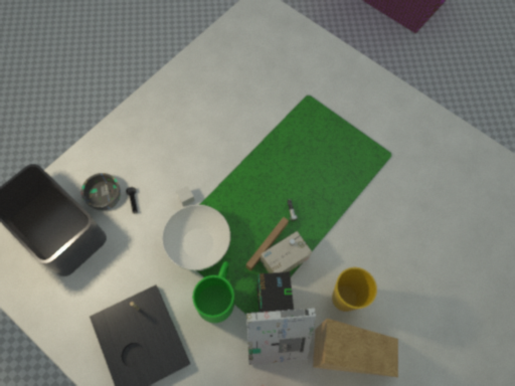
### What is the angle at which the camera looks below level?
~67°

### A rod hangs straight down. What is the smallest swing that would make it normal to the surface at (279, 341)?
~71°

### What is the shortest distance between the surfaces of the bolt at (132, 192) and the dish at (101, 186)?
~10 mm

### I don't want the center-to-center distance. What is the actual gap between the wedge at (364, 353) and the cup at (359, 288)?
~29 mm

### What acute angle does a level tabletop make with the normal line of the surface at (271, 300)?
~90°

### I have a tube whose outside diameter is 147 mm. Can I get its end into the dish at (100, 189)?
No

